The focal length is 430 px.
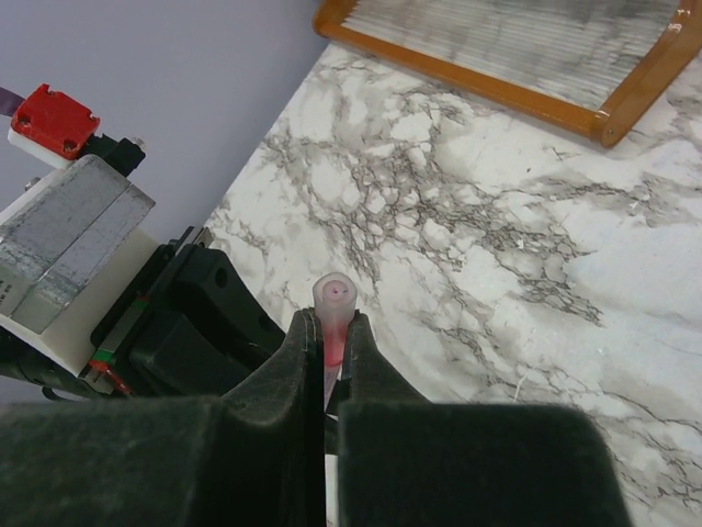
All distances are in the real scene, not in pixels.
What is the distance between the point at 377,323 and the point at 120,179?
0.324 metres

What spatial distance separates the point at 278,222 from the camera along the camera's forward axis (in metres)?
0.578

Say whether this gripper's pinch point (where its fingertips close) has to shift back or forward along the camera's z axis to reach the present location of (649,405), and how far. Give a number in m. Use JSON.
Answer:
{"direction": "forward", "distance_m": 0.124}

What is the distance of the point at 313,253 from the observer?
0.515 metres

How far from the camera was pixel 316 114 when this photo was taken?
613mm

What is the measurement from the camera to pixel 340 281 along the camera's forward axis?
0.136 metres

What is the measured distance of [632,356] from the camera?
0.288m

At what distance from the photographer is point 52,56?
52.1 cm

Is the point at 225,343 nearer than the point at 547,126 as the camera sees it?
Yes

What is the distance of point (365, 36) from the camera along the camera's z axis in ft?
1.890

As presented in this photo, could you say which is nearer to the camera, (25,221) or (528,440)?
(528,440)

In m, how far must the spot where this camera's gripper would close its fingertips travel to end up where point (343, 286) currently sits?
0.020

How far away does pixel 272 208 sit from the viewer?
59.6 centimetres

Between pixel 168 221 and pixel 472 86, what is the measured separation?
1.693 ft

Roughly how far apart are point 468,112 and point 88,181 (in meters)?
0.409

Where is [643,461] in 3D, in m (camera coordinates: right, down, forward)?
(0.180, 0.121, 0.264)

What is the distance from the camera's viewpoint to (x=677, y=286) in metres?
0.287

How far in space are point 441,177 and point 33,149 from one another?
14.54 inches

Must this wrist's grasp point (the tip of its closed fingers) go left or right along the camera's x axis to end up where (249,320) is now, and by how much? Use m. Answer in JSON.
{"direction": "left", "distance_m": 0.040}

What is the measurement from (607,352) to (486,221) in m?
0.149

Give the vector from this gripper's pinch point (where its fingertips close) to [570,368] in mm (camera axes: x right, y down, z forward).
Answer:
(162, 54, 159)

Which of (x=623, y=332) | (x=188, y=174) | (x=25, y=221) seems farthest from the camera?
(x=188, y=174)

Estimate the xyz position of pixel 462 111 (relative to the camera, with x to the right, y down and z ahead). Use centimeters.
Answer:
(11.5, -16.4, 45.4)

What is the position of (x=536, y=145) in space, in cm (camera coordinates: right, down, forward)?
(16.6, -11.0, 38.8)

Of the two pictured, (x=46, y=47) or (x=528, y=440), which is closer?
(x=528, y=440)

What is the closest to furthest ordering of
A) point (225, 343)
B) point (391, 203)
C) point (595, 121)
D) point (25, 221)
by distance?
point (25, 221) < point (225, 343) < point (595, 121) < point (391, 203)

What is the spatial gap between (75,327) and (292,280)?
0.379 metres
